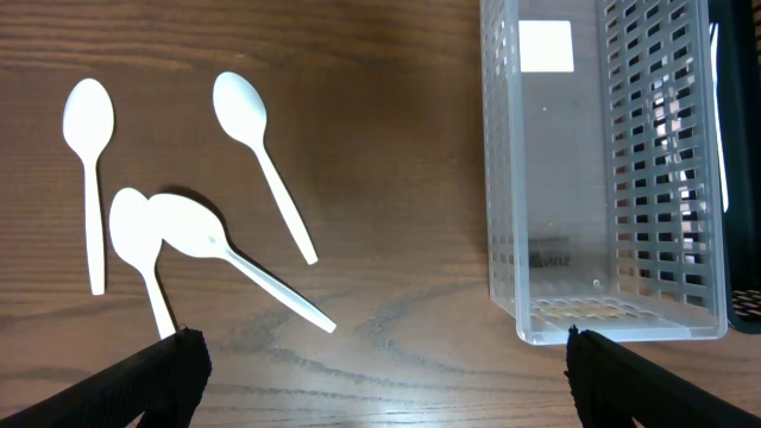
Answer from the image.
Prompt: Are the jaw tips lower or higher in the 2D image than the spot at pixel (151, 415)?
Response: higher

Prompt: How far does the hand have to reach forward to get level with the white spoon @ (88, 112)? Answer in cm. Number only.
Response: 23

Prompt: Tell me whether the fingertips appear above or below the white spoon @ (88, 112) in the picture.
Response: below

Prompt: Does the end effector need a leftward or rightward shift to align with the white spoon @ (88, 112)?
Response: left

